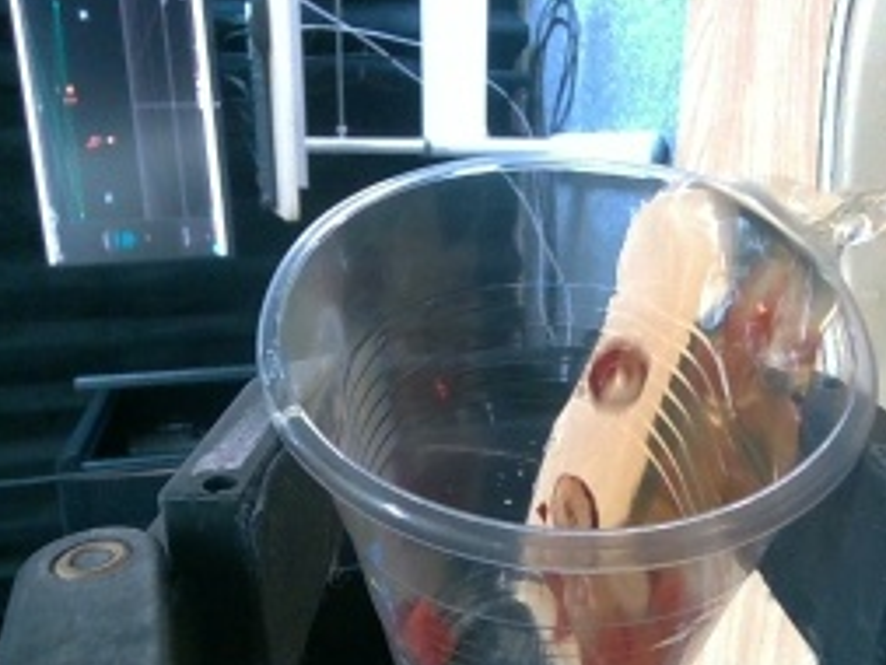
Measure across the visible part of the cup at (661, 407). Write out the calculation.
Real size ≈ 5.9 cm
Edges: (359, 548), (861, 315)
Size in pixels = √((861 − 359)² + (548 − 315)²) = 553 px
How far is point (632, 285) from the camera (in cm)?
11.9
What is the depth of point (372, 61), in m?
1.85
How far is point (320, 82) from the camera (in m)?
1.81
